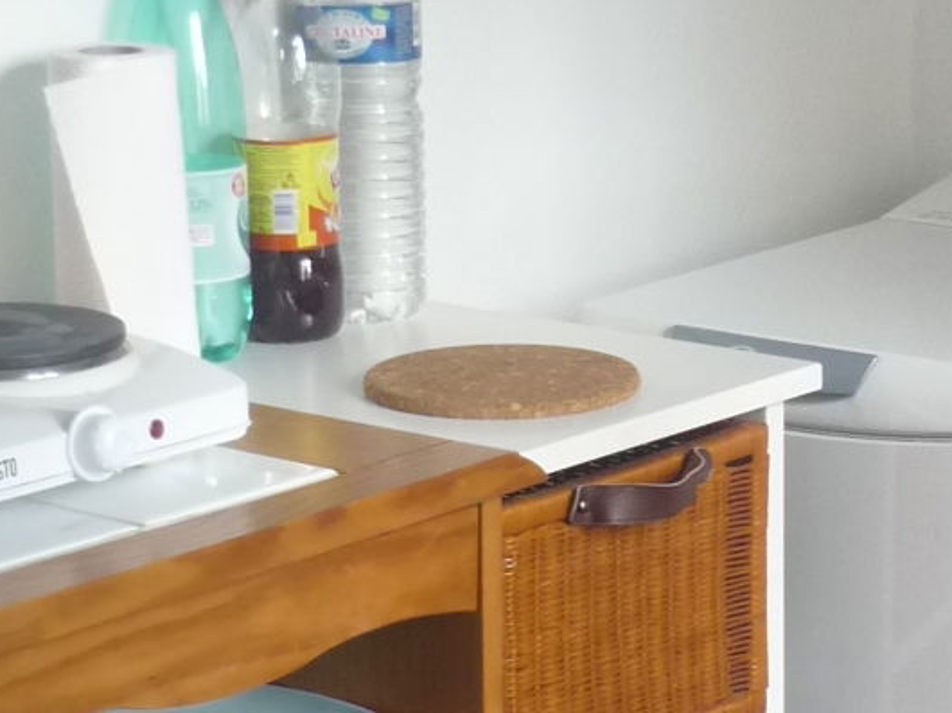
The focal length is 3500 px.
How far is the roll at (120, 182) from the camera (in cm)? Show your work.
Opposite edges: (112, 46), (135, 338)
Physical size: about 20.8 cm
Size in the image = sqrt((135 - 112)^2 + (338 - 46)^2) = 293 px
Distance = focal length * physical size / size in the image = 3500 * 20.8 / 293 = 248.5 cm
